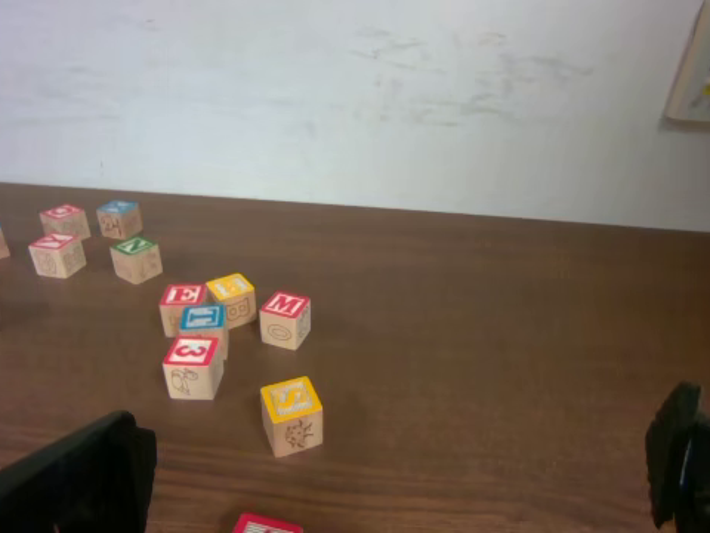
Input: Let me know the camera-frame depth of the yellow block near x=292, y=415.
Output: 28.2 centimetres
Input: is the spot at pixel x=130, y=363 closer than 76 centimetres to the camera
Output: yes
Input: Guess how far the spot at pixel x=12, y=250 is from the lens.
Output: 49.6 centimetres
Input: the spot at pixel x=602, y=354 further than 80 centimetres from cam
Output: no
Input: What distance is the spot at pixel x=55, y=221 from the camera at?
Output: 49.5 centimetres
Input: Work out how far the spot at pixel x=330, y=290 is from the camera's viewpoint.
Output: 45.4 centimetres
